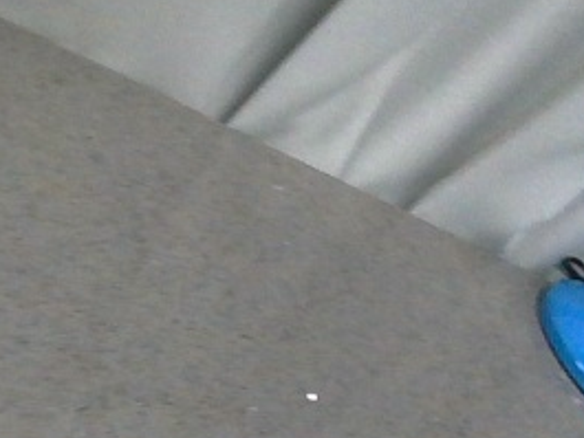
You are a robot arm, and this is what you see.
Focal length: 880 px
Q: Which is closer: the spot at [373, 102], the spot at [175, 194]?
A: the spot at [175, 194]
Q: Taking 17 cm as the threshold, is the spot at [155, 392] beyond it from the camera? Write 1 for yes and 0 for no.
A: 1
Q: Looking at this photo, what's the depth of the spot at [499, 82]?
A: It's about 62.3 cm away.
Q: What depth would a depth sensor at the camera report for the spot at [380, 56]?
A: I'd say 58.7 cm.
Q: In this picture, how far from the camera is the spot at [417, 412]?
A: Looks like 50.8 cm.
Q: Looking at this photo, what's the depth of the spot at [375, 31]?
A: Maybe 56.3 cm.
